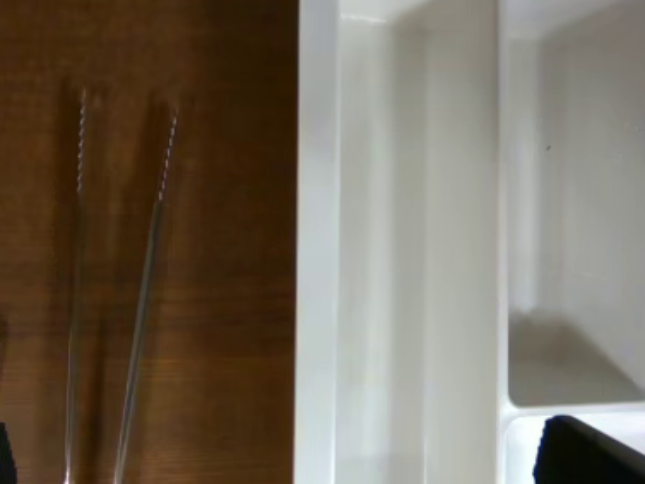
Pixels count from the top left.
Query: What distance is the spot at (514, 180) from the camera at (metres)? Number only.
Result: 0.305
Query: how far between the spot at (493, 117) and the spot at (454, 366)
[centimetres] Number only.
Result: 11.7
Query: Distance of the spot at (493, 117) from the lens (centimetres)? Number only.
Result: 25.3
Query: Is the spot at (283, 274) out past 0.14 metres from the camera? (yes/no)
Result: Yes
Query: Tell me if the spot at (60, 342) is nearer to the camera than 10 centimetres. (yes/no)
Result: No
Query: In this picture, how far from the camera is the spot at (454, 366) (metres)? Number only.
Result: 0.272
